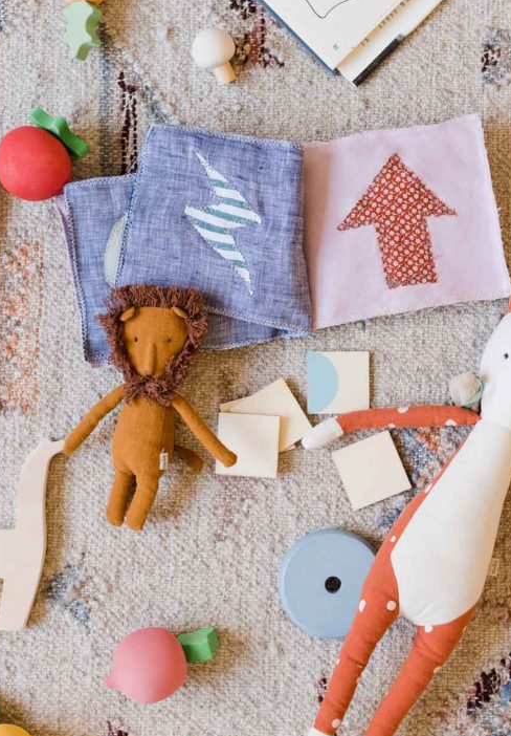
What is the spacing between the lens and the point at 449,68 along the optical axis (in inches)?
33.5

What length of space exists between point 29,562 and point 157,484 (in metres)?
0.16

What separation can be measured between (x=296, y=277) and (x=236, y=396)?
0.46 ft

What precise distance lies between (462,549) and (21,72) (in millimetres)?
651

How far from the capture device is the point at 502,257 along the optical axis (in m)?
0.83

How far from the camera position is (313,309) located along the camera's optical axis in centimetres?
83

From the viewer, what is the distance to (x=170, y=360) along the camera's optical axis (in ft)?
2.55

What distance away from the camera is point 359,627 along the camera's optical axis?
2.62 feet

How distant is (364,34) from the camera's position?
2.75 feet

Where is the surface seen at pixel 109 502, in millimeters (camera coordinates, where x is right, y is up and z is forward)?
(-145, -133, 824)

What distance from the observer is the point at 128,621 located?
0.86 meters

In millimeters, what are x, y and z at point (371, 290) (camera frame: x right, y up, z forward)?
(117, 78, 832)

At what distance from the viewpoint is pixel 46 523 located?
857 mm

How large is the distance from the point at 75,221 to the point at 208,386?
0.21 meters

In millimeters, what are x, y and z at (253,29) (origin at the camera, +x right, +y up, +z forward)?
(-2, 354, 849)

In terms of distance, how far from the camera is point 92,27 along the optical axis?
0.83 m

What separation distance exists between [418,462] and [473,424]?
0.24 feet

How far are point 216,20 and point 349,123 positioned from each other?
0.58 feet
